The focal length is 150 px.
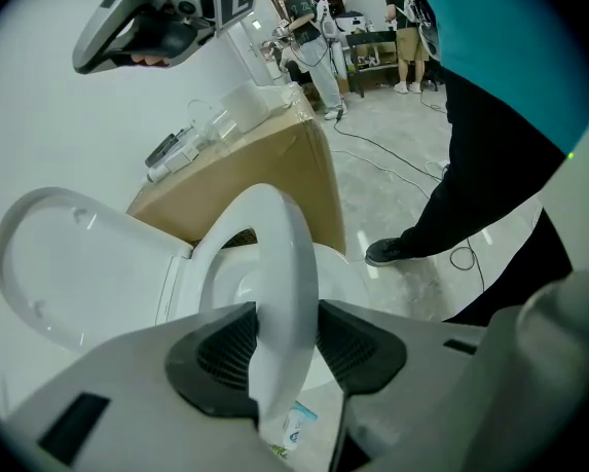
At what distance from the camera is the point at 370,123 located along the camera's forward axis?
4.028 ft

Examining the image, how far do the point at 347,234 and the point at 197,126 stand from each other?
102.6 cm

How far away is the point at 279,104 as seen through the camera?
319mm

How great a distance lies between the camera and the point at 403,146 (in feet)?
3.15

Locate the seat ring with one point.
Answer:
(286, 242)

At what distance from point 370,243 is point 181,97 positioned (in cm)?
164.2

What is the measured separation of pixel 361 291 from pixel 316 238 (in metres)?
0.25

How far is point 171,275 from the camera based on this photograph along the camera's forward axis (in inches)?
15.11

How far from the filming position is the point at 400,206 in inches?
30.53

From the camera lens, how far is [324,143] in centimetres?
26.2

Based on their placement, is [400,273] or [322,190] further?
[400,273]

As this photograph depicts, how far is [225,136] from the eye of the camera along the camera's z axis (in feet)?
1.27

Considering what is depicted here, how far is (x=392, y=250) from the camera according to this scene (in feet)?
2.06

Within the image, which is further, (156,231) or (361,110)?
(361,110)

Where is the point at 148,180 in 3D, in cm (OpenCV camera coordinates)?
(-57.9, -21.6, 44.5)

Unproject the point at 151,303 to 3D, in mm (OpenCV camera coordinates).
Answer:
(-394, 199, 317)

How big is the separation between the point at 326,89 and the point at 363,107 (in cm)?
51.1

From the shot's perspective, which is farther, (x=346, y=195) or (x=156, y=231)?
(x=346, y=195)
